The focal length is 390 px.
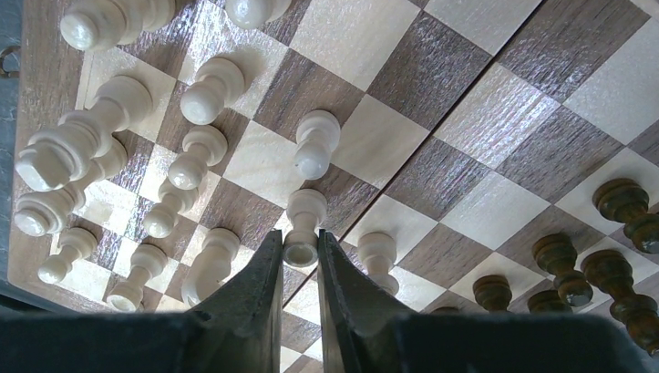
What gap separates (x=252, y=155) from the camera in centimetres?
15.4

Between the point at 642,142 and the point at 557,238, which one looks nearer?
the point at 642,142

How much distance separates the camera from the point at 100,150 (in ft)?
0.386

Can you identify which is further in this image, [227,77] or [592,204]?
[592,204]

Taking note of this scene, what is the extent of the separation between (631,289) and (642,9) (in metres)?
0.102

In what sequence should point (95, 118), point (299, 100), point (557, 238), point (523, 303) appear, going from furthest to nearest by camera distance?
point (523, 303) → point (557, 238) → point (299, 100) → point (95, 118)

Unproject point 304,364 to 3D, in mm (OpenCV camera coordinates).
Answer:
(-15, 109, 237)

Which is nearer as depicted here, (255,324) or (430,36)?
(255,324)

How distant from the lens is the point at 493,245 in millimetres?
171

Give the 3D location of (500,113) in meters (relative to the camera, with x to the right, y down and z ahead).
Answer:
(0.058, -0.025, 0.137)

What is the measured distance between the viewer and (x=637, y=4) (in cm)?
11.6

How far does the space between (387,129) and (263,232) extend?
0.073m

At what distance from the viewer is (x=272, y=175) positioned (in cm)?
15.9

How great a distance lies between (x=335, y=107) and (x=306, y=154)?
27mm

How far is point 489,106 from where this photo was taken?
13.6 centimetres

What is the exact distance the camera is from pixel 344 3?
0.394 ft

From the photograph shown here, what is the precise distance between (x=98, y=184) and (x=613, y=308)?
0.725ft

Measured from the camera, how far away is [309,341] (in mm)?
223

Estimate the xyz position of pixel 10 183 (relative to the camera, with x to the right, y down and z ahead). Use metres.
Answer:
(-0.177, -0.002, 0.206)

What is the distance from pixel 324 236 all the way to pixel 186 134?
68 mm

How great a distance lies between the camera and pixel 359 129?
0.144m

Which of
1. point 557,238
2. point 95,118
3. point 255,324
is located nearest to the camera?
point 255,324

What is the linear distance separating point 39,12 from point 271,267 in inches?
4.68
